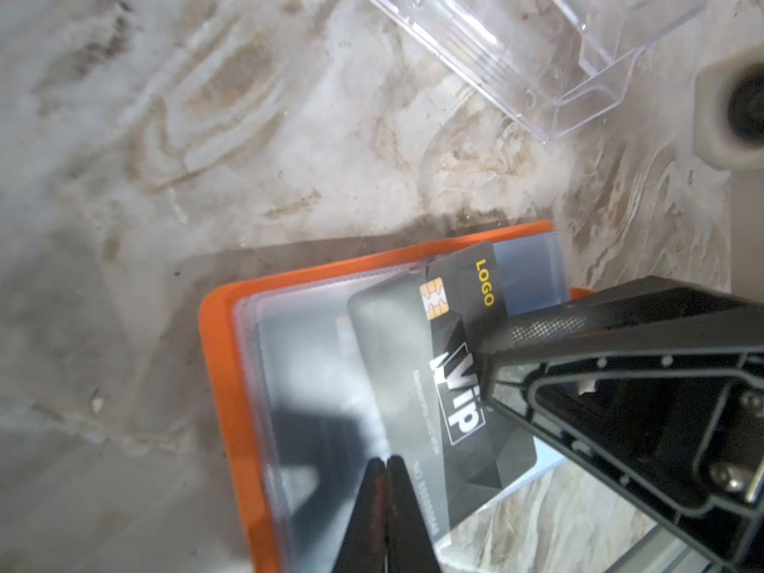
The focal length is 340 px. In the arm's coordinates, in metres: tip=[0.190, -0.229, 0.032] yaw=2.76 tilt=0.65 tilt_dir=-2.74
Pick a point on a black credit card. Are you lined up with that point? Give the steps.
Black credit card: pixel (452, 397)
Going straight down, the gripper lands at: (363, 462)
Offset right in the picture ≈ 0.031 m
Offset up in the picture ≈ 0.015 m
Picture right, in the arm's axes = (cos(yaw), sin(yaw)) = (cos(2.76), sin(2.76)) = (-0.928, 0.372)
Picture up, in the arm's axes = (-sin(yaw), cos(yaw)) = (-0.372, -0.928)
Move = offset right × picture right + offset up × picture up = 0.031 × (-0.928, 0.372) + 0.015 × (-0.372, -0.928) = (-0.034, -0.002) m
Target = tip + move = (0.190, -0.229) + (-0.034, -0.002) = (0.156, -0.231) m
Length of the move = √((-0.034)² + (-0.002)²) = 0.034 m
Lined up (within 0.02 m)? 0.034 ≥ 0.02, so no
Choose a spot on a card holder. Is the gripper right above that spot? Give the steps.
Card holder: pixel (228, 387)
Going straight down, the gripper lands at: (363, 462)
Offset right in the picture ≈ -0.037 m
Offset up in the picture ≈ 0.024 m
Picture right, in the arm's axes = (cos(yaw), sin(yaw)) = (cos(2.76), sin(2.76)) = (-0.928, 0.372)
Picture up, in the arm's axes = (-sin(yaw), cos(yaw)) = (-0.372, -0.928)
Move = offset right × picture right + offset up × picture up = -0.037 × (-0.928, 0.372) + 0.024 × (-0.372, -0.928) = (0.025, -0.036) m
Target = tip + move = (0.190, -0.229) + (0.025, -0.036) = (0.215, -0.265) m
Length of the move = √(0.025² + (-0.036)²) = 0.044 m
Lined up (within 0.02 m)? 0.044 ≥ 0.02, so no
